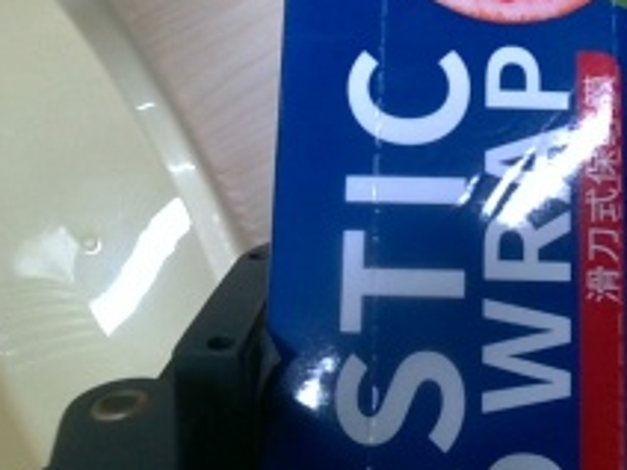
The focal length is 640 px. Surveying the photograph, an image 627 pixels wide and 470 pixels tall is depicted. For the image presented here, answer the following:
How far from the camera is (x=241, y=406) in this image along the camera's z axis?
74 millimetres

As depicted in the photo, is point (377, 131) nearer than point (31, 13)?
Yes

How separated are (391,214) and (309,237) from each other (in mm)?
11

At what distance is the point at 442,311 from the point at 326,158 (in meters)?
0.02

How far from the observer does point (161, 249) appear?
332 millimetres

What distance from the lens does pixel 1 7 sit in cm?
33.6

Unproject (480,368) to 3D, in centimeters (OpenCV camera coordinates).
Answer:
(2.0, 1.6, 7.6)

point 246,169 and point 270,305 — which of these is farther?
point 246,169

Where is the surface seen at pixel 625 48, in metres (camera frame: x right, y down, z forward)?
(0.040, -0.024, 0.078)

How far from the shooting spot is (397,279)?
79 mm

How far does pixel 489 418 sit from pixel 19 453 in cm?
30.2

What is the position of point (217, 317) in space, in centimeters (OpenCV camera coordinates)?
(-1.2, 1.0, 8.2)

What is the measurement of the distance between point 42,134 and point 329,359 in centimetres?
29.6

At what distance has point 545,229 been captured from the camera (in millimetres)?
77

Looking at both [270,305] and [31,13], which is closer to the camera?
[270,305]

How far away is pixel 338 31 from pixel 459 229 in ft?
0.10

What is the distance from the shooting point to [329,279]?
3.17 inches

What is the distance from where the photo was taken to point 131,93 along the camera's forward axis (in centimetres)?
19.0

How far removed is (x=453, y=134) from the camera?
8.0cm

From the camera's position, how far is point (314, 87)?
8.4 cm
